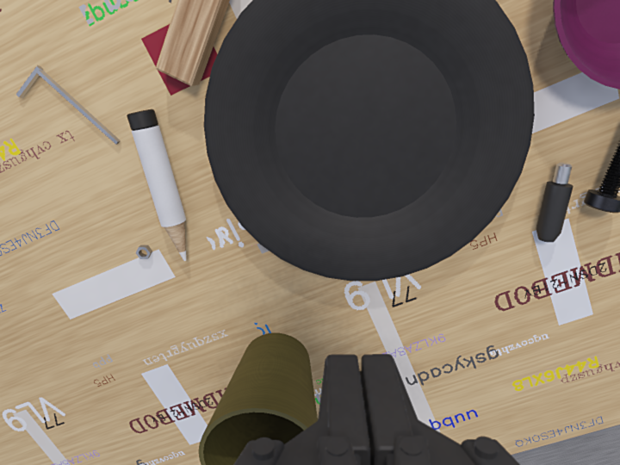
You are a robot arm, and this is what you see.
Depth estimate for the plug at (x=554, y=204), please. It's roughly 29.9 cm from the lens.
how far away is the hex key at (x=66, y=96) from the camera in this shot It's roughly 29.7 cm from the lens.
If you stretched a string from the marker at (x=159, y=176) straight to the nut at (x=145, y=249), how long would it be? Roughly 6.3 cm.
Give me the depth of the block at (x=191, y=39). About 26.6 cm.
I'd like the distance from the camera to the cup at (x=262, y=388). It's roughly 28.6 cm from the lens.
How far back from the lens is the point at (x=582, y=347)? The depth is 35.5 cm.
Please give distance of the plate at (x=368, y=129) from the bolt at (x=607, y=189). I get 16.0 cm.
